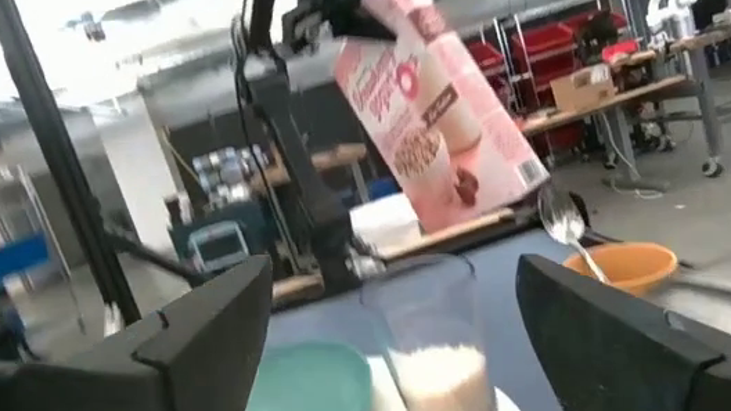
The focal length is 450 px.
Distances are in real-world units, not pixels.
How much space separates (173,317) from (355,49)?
553 mm

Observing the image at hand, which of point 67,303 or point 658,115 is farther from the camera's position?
point 67,303

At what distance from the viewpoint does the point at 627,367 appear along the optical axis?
7.1cm

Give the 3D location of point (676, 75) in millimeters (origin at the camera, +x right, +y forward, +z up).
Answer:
(2284, 3257, 958)

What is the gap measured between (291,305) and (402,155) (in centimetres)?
33.6

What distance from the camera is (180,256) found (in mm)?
2737

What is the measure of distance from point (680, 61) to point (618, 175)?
1009 mm

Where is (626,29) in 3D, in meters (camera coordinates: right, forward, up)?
(2.834, 4.785, 1.913)

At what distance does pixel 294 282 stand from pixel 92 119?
5283 millimetres

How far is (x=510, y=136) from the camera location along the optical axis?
0.476m

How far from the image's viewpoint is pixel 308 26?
1.683 ft

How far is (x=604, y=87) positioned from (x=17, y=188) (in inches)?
211.01

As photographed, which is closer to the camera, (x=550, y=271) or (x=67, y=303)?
(x=550, y=271)

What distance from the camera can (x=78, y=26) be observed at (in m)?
4.167

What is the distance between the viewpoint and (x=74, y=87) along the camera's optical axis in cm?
475.9

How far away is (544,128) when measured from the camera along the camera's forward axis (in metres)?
3.114

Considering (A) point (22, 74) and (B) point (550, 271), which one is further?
(A) point (22, 74)

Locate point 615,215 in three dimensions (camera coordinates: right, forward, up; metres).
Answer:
(1.737, 3.111, -0.066)

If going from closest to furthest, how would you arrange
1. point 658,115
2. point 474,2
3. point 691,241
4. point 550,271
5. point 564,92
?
point 550,271
point 691,241
point 564,92
point 658,115
point 474,2

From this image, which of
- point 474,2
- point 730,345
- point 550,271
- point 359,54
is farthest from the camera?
point 474,2

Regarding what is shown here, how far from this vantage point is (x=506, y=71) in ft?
15.367

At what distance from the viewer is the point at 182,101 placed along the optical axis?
5051 millimetres

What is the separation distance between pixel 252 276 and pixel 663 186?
3.952 meters
